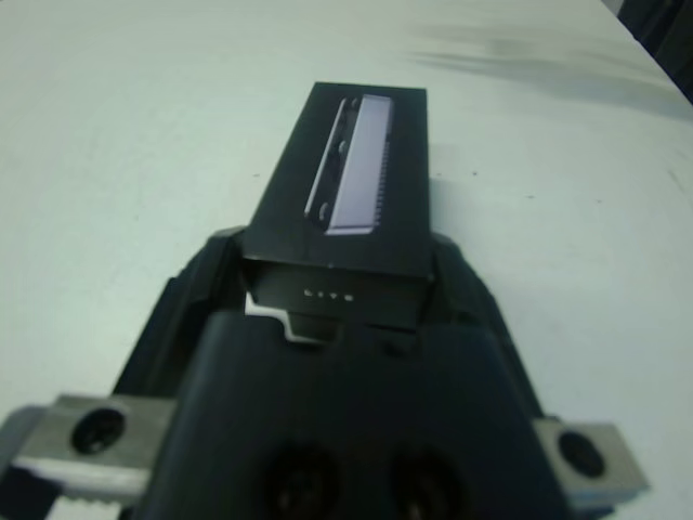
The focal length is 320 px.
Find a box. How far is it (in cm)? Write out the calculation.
Position in the image: (338, 233)
Edges: (262, 198), (428, 210)
Apparent size = √((428 − 262)² + (210 − 198)²) = 166 px
Physical size ≈ 5.3 cm
Depth = focal length × physical size ÷ apparent size = 320 × 5.3 ÷ 166 = 10.2 cm
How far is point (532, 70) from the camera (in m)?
0.263
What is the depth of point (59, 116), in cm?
20.4
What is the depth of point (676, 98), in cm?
25.2
